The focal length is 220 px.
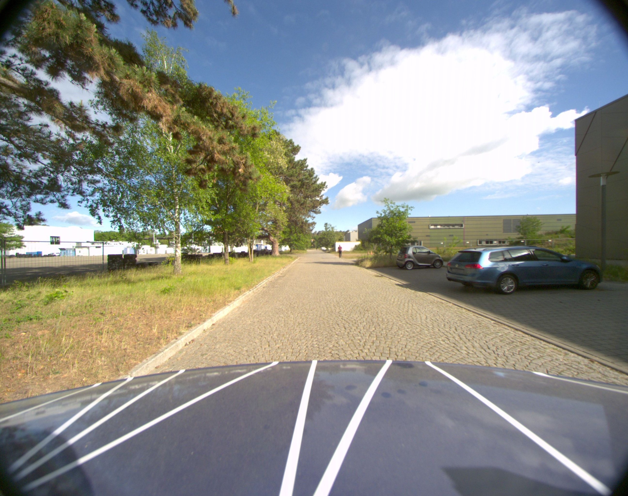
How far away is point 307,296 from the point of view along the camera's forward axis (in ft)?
24.8

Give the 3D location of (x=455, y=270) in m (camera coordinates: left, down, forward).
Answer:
(-4.89, 0.70, 7.70)

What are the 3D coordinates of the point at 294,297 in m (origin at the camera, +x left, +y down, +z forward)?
(0.71, 1.59, 7.46)

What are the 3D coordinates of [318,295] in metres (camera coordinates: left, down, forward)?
(-0.12, 1.55, 7.64)

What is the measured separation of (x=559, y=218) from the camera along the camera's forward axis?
228ft

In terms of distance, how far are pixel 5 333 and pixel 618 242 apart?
25.8 metres

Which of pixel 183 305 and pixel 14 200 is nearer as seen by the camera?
pixel 183 305

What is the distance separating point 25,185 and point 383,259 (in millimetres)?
21223

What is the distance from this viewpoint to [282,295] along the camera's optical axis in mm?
7876

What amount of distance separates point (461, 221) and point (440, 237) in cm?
819

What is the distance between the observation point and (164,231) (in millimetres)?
12001

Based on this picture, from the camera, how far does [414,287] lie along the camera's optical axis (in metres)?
9.14

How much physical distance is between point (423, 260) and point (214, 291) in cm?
1252

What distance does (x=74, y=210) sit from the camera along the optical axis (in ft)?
27.1

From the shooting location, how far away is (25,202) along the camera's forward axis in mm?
7031

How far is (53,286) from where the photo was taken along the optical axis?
6.59 metres

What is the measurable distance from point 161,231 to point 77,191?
4.42 meters

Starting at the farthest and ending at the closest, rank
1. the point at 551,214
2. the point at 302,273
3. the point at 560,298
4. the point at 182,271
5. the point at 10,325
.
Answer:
the point at 551,214, the point at 302,273, the point at 182,271, the point at 560,298, the point at 10,325

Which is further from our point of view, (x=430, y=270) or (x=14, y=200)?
(x=430, y=270)

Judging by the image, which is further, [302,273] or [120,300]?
[302,273]

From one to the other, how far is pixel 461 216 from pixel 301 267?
70.4 m

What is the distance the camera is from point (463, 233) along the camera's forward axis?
69.5m

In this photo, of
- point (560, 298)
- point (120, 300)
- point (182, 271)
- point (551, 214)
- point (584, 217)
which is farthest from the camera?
point (551, 214)
